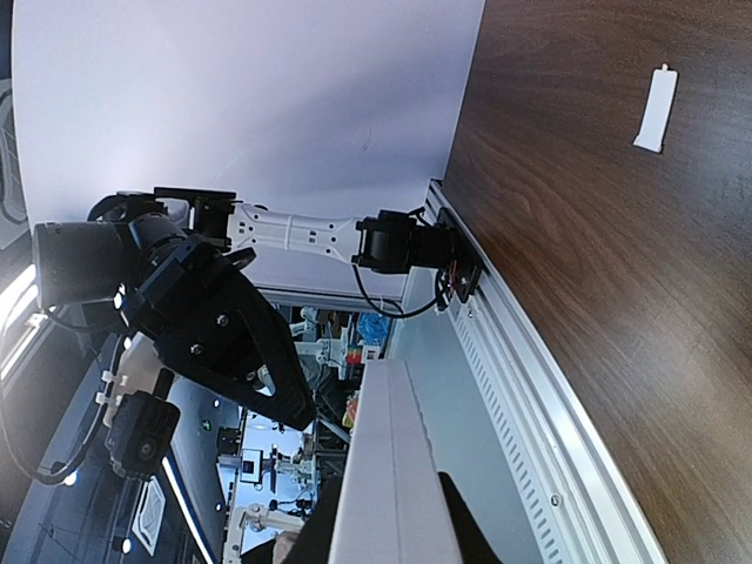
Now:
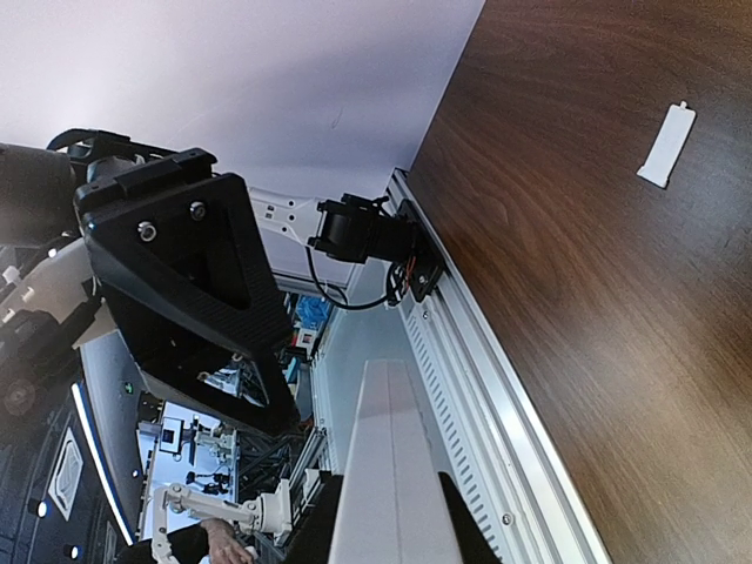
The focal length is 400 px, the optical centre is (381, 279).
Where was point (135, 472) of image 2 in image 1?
[218, 506]
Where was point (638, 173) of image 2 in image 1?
[635, 143]
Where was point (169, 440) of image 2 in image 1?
[250, 470]
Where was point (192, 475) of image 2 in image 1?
[274, 503]
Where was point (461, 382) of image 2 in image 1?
[506, 373]
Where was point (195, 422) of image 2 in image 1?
[274, 451]
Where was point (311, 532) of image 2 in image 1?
on the gripper
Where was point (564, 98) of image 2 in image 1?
[563, 84]
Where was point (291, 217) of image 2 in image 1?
[333, 239]
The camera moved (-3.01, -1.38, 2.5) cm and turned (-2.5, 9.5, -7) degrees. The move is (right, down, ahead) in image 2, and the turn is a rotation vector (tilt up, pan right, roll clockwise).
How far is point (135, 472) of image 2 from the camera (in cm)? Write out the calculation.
In image 1: (218, 506)
Lens distortion: too large to triangulate
Depth by eye ≈ 450.0 cm
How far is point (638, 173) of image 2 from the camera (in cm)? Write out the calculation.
In image 1: (635, 143)
Lens distortion: too large to triangulate
Depth by eye ≈ 24.4 cm
